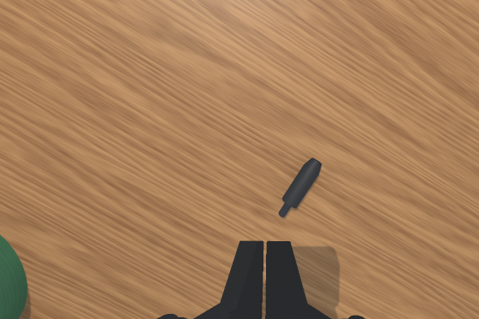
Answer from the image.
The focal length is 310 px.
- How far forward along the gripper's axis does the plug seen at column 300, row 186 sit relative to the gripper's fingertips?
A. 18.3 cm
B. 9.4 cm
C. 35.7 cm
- B.
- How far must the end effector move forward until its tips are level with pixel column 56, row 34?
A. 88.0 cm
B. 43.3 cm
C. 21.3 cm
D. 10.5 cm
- D.
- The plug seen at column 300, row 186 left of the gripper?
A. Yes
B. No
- B.
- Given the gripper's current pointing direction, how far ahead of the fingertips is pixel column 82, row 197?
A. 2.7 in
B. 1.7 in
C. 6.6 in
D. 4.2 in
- D.
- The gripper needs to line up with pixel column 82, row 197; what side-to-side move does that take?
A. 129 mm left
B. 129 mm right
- A.
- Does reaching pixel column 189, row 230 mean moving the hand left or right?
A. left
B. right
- A.
